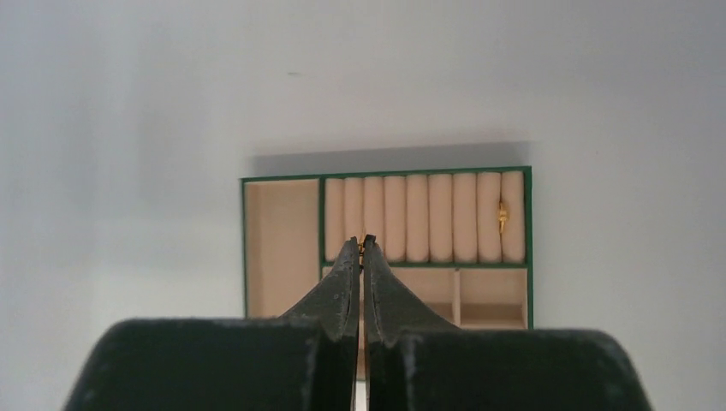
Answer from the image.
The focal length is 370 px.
Depth of the spot at (561, 195) from the viewer?
About 10.2 in from the camera.

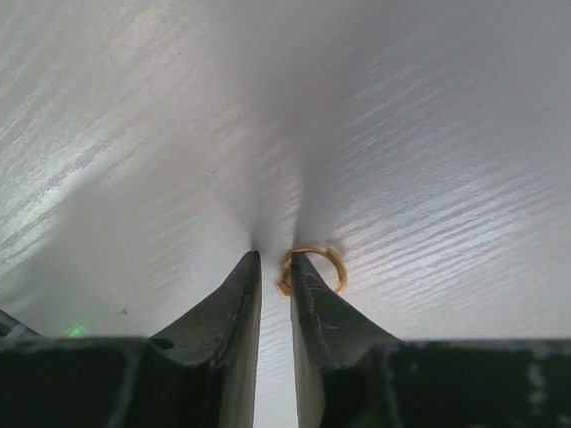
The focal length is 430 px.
Depth of the spot at (520, 21) from the viewer?
About 4.0 in from the camera.

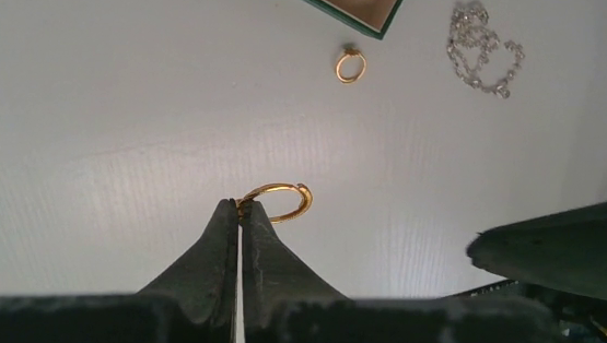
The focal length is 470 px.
Depth of the spot at (8, 121) from the viewer?
About 9.9 in from the camera.

